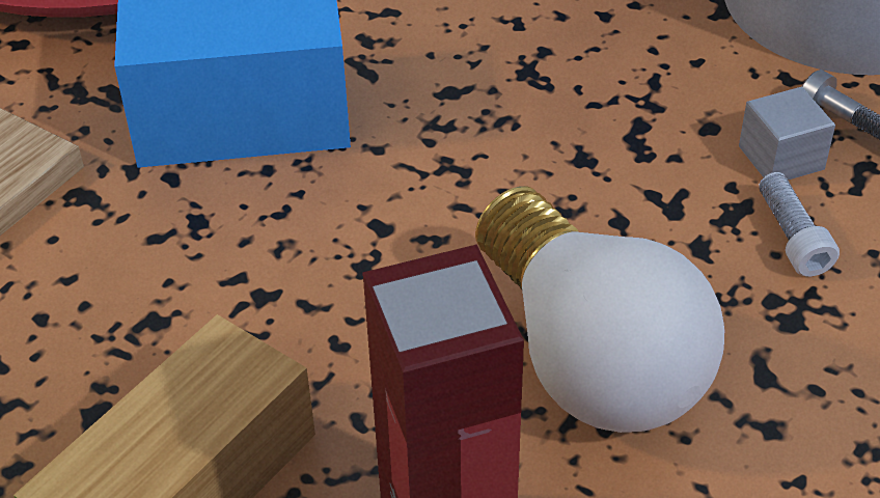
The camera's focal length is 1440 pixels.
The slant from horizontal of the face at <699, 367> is 72 degrees.
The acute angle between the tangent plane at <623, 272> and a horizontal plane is 6 degrees.
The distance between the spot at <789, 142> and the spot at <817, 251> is 4.6 cm.
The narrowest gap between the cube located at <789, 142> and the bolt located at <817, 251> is 0.5 cm.
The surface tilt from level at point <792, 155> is 90 degrees.
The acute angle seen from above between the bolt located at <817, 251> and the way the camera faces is 12 degrees.
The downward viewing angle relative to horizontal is 46 degrees.
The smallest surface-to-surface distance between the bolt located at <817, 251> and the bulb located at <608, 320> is 5.1 cm.
